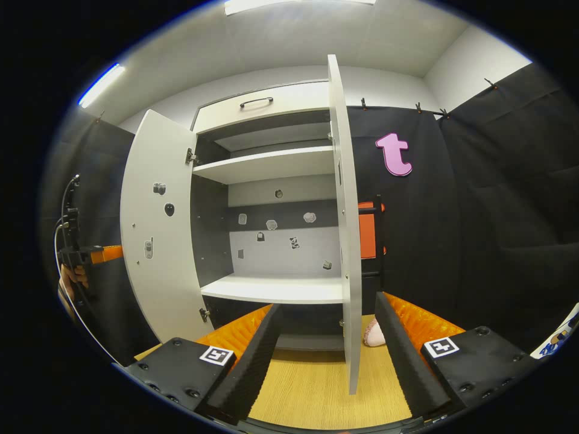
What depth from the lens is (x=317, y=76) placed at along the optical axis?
1.05 meters

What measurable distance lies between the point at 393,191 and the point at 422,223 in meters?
0.20

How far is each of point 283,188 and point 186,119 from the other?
119.1cm

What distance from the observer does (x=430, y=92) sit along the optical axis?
81.6cm

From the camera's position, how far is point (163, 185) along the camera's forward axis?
0.41 metres

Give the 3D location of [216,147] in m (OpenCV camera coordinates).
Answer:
(-0.258, -0.265, 0.597)

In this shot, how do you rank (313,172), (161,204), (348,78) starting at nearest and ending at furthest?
(161,204) → (313,172) → (348,78)

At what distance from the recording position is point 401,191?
697mm

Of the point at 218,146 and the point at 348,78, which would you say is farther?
the point at 348,78

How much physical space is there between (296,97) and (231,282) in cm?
62.5

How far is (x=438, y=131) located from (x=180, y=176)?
1105mm

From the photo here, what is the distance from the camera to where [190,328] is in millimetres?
406

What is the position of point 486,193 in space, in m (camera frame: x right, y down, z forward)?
(0.805, -0.126, 0.485)

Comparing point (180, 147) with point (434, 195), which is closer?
point (180, 147)

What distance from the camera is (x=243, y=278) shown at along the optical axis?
60.9 cm

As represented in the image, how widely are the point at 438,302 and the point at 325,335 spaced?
1.974 feet

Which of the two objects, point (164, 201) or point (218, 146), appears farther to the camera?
point (218, 146)

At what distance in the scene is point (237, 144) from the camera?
618 mm

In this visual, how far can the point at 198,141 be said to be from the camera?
1.674 ft

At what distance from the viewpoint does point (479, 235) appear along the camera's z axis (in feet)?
1.71

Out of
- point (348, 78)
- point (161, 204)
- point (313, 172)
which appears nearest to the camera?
point (161, 204)

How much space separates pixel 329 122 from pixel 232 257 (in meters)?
0.61

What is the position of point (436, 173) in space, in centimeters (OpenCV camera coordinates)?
(64.8, -23.4, 66.3)
